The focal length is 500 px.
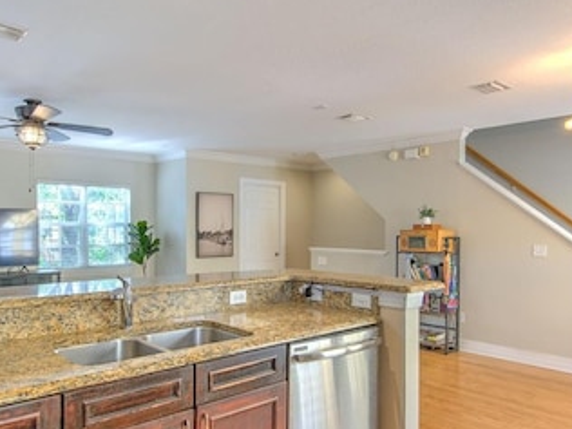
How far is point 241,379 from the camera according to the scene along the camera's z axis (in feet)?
6.42

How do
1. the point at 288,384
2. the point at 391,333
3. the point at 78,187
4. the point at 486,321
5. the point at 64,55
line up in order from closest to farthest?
the point at 288,384 < the point at 391,333 < the point at 64,55 < the point at 486,321 < the point at 78,187

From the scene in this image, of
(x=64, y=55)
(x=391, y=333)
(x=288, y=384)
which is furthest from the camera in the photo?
(x=64, y=55)

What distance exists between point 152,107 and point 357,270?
3.40 meters

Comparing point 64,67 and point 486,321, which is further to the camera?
point 486,321

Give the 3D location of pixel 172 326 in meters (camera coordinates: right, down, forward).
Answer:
(-0.53, 0.52, 2.26)

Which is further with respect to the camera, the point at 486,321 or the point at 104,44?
the point at 486,321

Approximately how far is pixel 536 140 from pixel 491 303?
7.39ft

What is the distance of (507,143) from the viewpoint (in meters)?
6.80

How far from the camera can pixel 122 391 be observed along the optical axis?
1.59m

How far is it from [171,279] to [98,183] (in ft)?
15.9

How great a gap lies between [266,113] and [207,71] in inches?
53.3

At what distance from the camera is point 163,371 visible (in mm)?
1706

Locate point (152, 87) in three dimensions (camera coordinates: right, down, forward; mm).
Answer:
(-1047, -973, 3897)

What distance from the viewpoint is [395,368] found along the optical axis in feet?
8.32

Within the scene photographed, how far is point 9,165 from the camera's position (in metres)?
6.21

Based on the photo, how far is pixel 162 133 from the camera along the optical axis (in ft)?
18.8

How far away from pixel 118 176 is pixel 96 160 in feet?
1.29

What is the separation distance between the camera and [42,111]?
380 cm

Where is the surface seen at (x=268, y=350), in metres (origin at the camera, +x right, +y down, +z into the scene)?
(-0.08, 0.57, 2.06)

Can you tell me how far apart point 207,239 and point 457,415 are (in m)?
4.44

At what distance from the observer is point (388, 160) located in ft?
20.9

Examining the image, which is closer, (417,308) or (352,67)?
(417,308)
